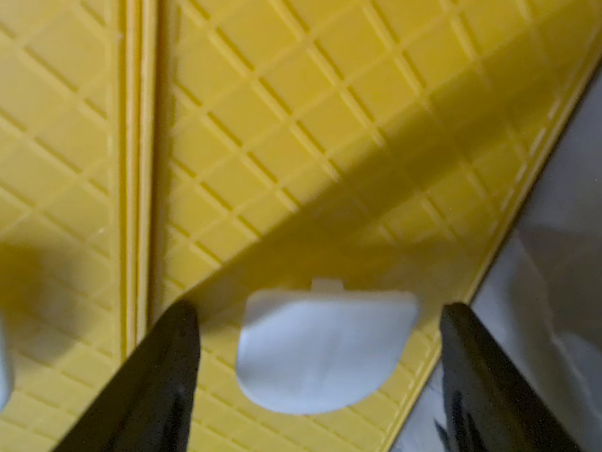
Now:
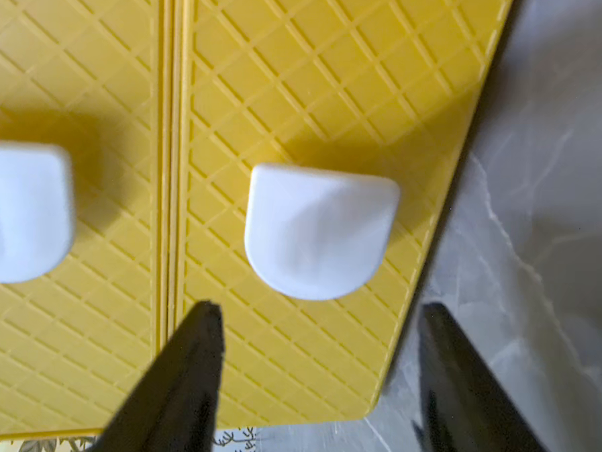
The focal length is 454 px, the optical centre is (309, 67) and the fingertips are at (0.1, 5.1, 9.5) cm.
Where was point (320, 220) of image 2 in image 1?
[326, 343]
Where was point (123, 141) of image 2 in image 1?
[73, 271]
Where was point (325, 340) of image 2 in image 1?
[334, 440]
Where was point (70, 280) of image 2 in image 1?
[13, 412]
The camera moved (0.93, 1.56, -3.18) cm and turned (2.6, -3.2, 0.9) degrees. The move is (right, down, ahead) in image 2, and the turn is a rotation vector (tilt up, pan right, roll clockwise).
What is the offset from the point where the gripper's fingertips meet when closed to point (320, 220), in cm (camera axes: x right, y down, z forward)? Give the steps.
In image 1: (326, 343)
Lens distortion: small
Without the rotation = (326, 343) rotated by (-2.6, 3.2, -0.9) degrees = (357, 373)
Disparity in y = 373 - 220 = 153 px
Pixels from centre = 373 - 67 = 306 px
Depth = (focal length * move down - pixels from centre * move ahead) / disparity = (454 * 1.56 - 306 * (-3.18)) / 153 = (708.24 - (-973.08)) / 153 = 1681.32 / 153 = 11.0 cm
Right of the camera: about 0.3 cm
Down from the camera: about 3.5 cm
Offset = (right, down, depth) - fingertips = (0.3, 3.5, 11.0) - (0.1, 5.1, 9.5) = (0.2, -1.6, 1.5) cm
If I closed now, would that point be between the fingertips? no
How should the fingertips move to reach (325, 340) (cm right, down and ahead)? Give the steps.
In image 1: (334, 440)
Lens distortion: small
Without the rotation = (334, 440) rotated by (-2.6, 3.2, -0.9) degrees = (367, 477)
Disparity in y = 477 - 340 = 137 px
Pixels from centre = 477 - 67 = 410 px
Depth = (focal length * move down - pixels from centre * move ahead) / disparity = (454 * 1.56 - 410 * (-3.18)) / 137 = (708.24 - (-1303.8)) / 137 = 2012.04 / 137 = 14.7 cm
Right of the camera: about 0.5 cm
Down from the camera: about 8.2 cm
Offset = (right, down, depth) - fingertips = (0.5, 8.2, 14.7) - (0.1, 5.1, 9.5) = (0.4, 3.1, 5.2) cm
If I closed now, would that point be between the fingertips? no
